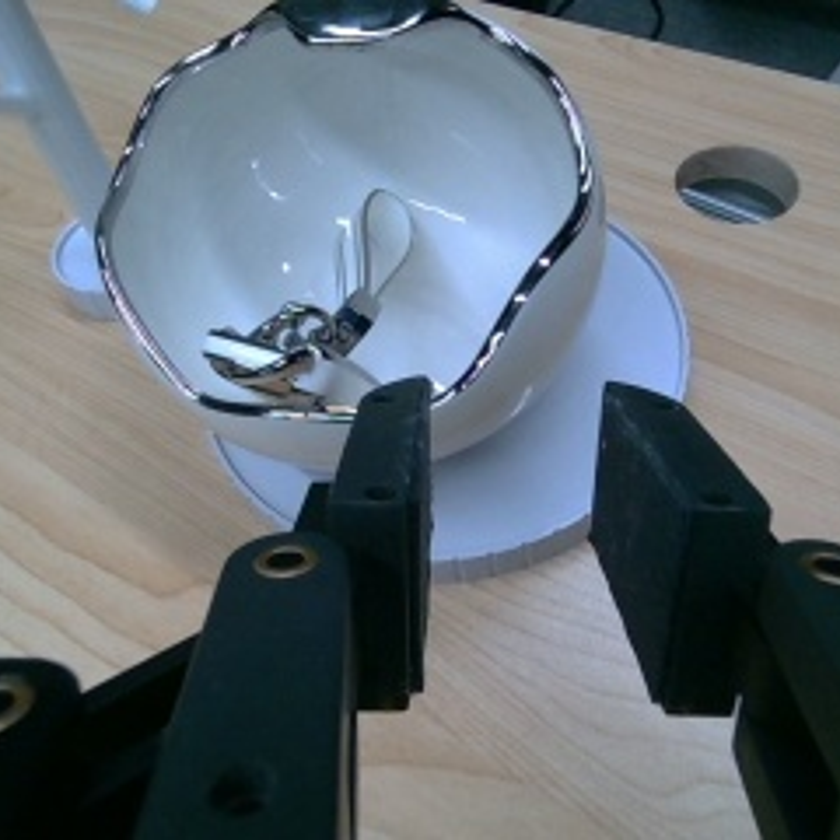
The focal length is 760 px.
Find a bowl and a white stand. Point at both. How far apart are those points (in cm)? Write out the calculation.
Bowl: pixel (348, 232), depth ≈ 24.9 cm
White stand: pixel (29, 96), depth ≈ 24.6 cm
Offset in the image plane ≈ 11.2 cm
Depth offset = 24.9 - 24.6 = 0.3 cm
Straight-line distance = √(offset in the image plane² + depth offset²) = √(11.2² + 0.3²) = 11.2 cm
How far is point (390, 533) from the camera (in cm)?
7.7
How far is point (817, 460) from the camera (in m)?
0.241
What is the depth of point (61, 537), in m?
0.251
